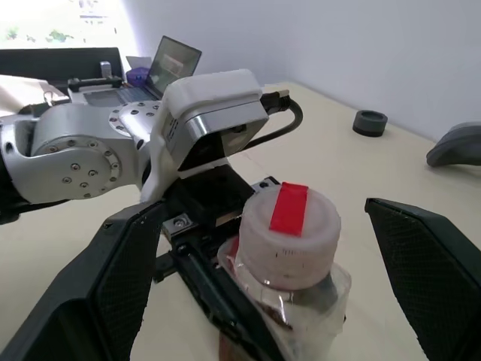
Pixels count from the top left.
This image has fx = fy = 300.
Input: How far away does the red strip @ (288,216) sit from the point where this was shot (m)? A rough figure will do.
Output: 0.11 meters
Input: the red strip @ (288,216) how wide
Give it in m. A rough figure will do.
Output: 0.01 meters
